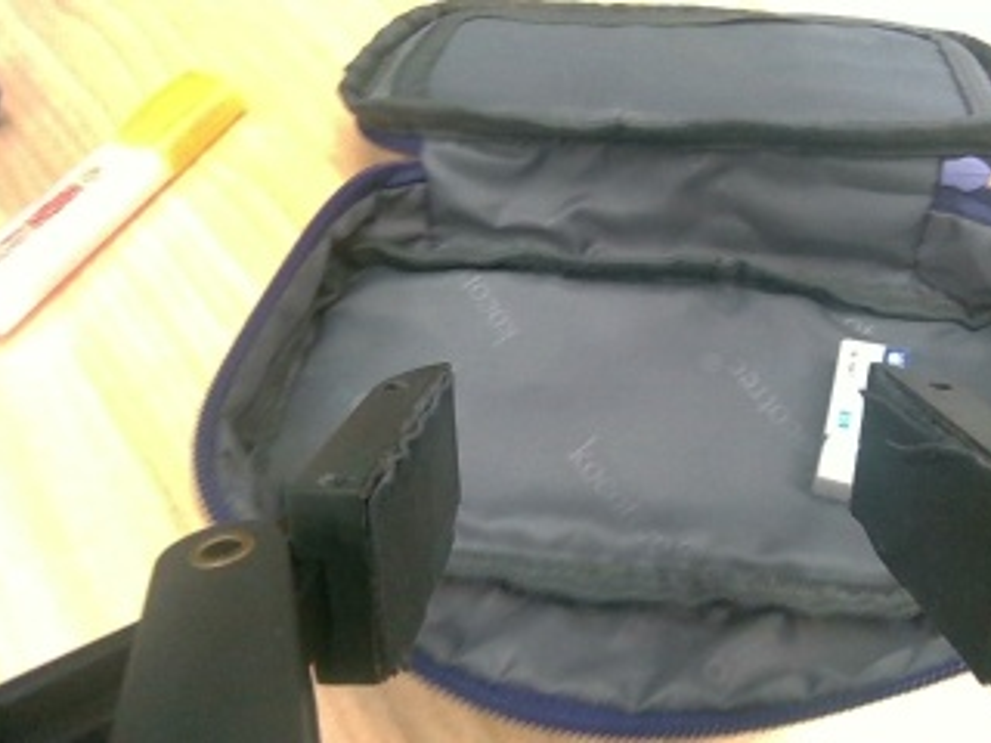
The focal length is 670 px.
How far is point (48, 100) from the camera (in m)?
0.26
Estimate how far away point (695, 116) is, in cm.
19.2
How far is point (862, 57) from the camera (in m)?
0.22
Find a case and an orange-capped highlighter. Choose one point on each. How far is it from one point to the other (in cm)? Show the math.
Case: at (689, 208), depth ≈ 20.4 cm
Orange-capped highlighter: at (10, 270), depth ≈ 20.0 cm
Gap across the image ≈ 20.5 cm
Depth gap = 20.4 − 20.0 = 0.4 cm
Distance = √(gap across the image² + depth gap²) = √(20.5² + 0.4²) = 20.5 cm
